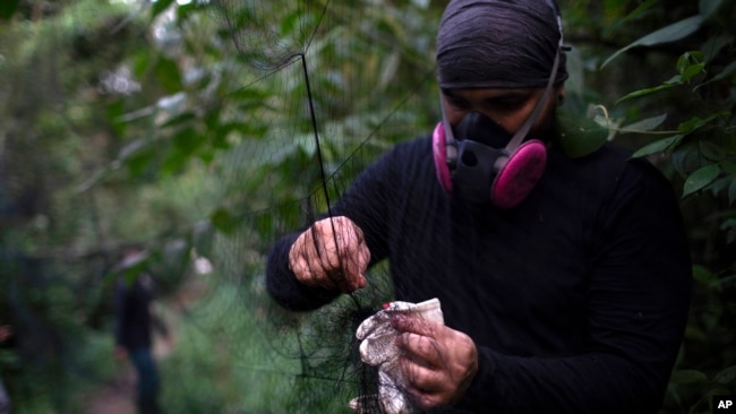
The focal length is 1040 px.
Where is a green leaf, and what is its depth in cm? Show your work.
Location: (664, 35)
Edge pixels: (600, 66), (702, 19)
Apparent size = √((702 − 600)² + (66 − 19)²) = 112 px
Physical size ≈ 19.0 cm
Distance from the camera = focal length × physical size ÷ apparent size = 1040 × 19.0 ÷ 112 = 176.4 cm
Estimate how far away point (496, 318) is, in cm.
159.6
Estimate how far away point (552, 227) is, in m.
1.597
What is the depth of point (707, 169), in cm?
157.9
